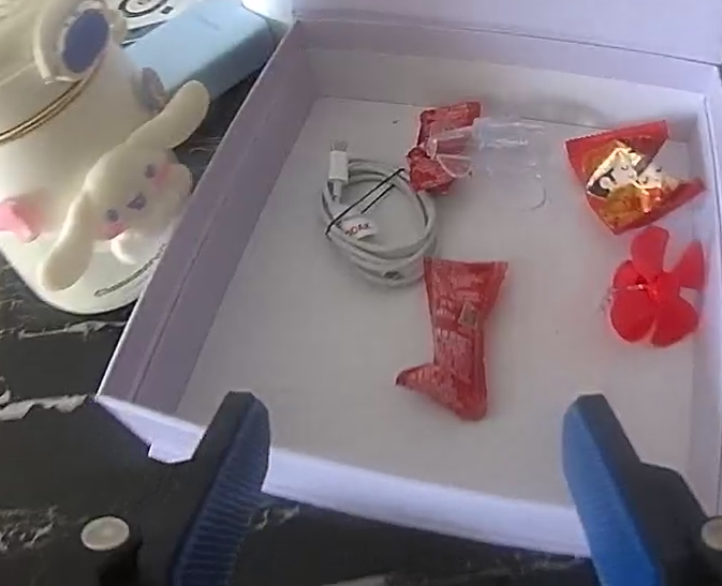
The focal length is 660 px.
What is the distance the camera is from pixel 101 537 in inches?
3.10

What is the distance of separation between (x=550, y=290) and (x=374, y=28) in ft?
0.521

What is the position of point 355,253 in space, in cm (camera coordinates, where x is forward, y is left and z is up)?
(29.1, 0.2, 1.7)

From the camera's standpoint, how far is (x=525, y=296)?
28.4 cm

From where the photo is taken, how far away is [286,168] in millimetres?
340

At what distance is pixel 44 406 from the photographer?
0.947 feet

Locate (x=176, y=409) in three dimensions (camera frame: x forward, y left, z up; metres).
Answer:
(0.274, 0.080, -0.051)

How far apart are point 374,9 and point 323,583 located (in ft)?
0.877

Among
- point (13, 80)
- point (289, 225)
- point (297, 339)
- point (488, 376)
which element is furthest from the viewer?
point (289, 225)

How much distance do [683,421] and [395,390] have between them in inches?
4.73

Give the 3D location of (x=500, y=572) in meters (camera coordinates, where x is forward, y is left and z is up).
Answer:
(0.228, -0.050, -0.106)

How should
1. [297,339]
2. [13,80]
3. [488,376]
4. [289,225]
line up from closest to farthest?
[13,80] → [488,376] → [297,339] → [289,225]

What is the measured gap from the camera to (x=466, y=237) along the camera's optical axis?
30.4 cm

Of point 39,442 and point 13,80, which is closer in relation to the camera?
point 13,80

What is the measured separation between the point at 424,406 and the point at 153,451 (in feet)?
0.381

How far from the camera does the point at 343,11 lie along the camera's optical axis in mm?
318

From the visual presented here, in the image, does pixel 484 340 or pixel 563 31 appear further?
pixel 563 31

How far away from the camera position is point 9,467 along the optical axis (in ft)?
0.898

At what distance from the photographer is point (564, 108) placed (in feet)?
1.063

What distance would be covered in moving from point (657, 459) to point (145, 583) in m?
0.218

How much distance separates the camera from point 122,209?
239 millimetres

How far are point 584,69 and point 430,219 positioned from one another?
0.110 meters

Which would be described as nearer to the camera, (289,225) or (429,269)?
(429,269)
